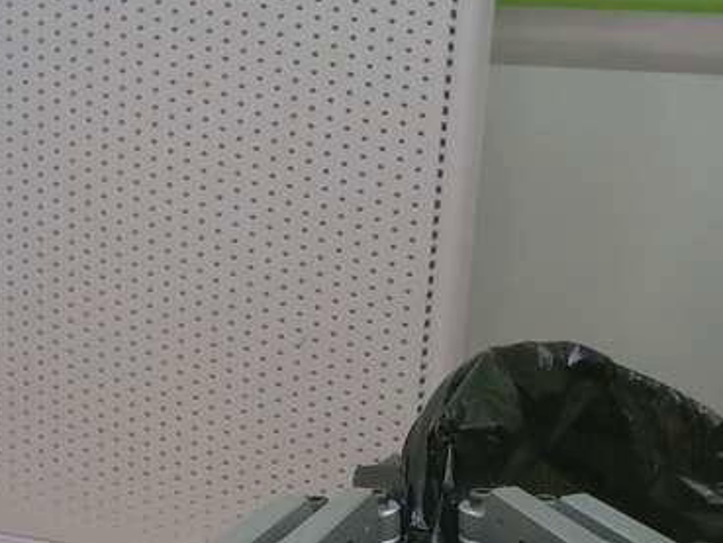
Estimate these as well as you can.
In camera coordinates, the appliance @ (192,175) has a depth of 744 mm.
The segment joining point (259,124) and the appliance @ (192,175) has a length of 82 mm.
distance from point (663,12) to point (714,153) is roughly 218 mm
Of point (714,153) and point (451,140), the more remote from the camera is point (714,153).
